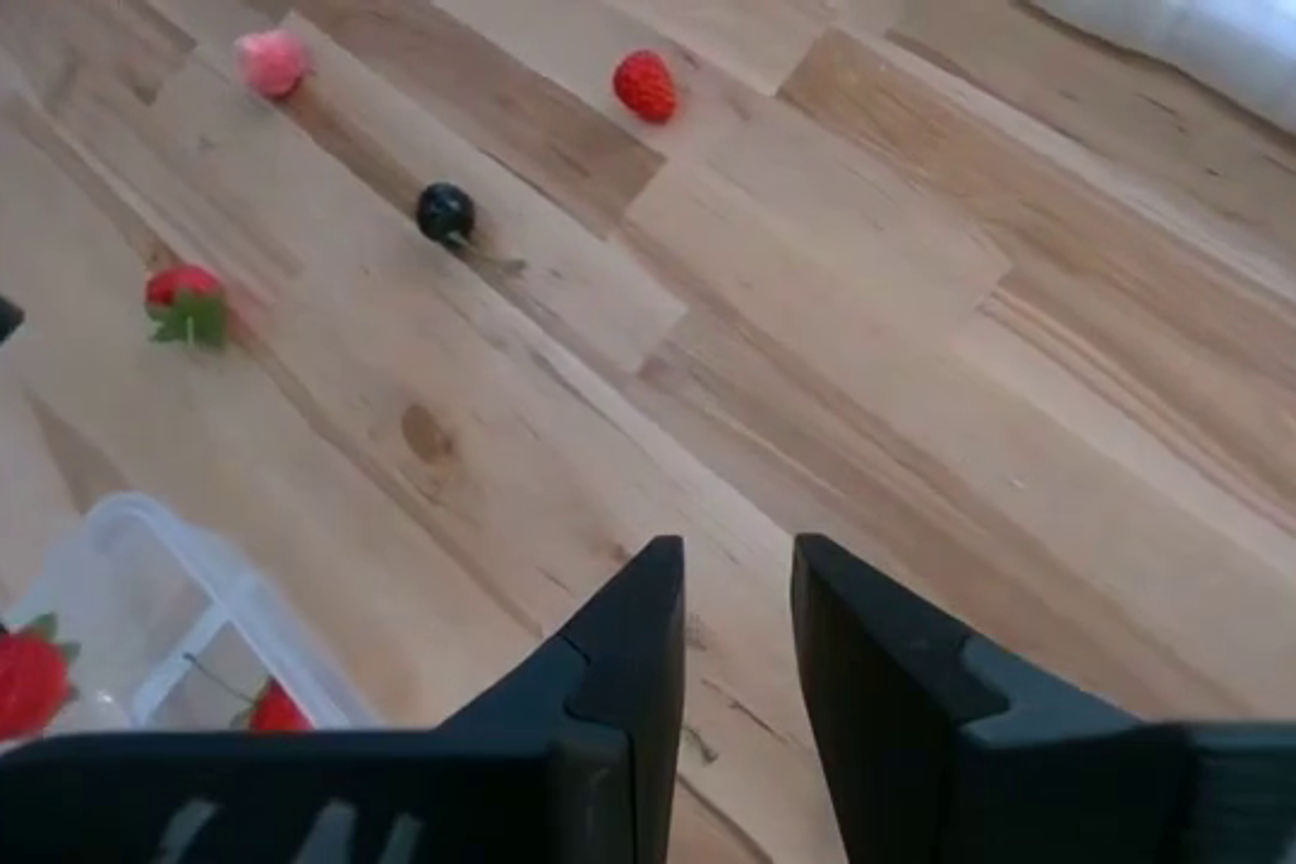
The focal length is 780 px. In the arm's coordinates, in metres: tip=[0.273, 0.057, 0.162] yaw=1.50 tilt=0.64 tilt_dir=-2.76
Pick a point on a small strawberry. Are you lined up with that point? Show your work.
Small strawberry: at (186, 298)
Going straight down, the gripper lands at: (861, 586)
Gap right in the picture: about -0.286 m
Gap up in the picture: about 0.126 m
Picture right, in the arm's axes = (cos(yaw), sin(yaw)) = (cos(1.50), sin(1.50)) = (0.071, 0.997)
Picture up, in the arm's axes = (-sin(yaw), cos(yaw)) = (-0.997, 0.071)
Move = gap right * picture right + gap up * picture up = -0.286 * (0.071, 0.997) + 0.126 * (-0.997, 0.071) = (-0.146, -0.276) m
Goal = tip + move = (0.273, 0.057) + (-0.146, -0.276) = (0.127, -0.219) m
Length of the move = sqrt((-0.146)^2 + (-0.276)^2) = 0.312 m
Lined up (within 0.02 m)? 0.312 >= 0.02, so no
